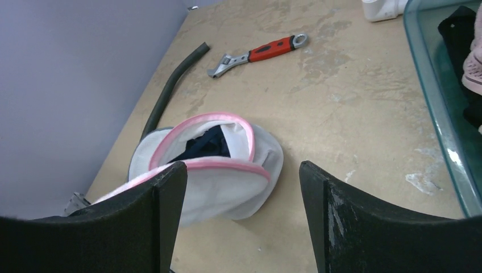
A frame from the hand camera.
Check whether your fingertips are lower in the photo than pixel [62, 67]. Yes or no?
Yes.
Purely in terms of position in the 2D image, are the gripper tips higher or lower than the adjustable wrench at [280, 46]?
Lower.
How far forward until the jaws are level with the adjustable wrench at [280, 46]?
37.8 centimetres.
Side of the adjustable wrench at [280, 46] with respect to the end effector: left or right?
Right.
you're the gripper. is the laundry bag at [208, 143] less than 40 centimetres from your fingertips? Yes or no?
Yes.
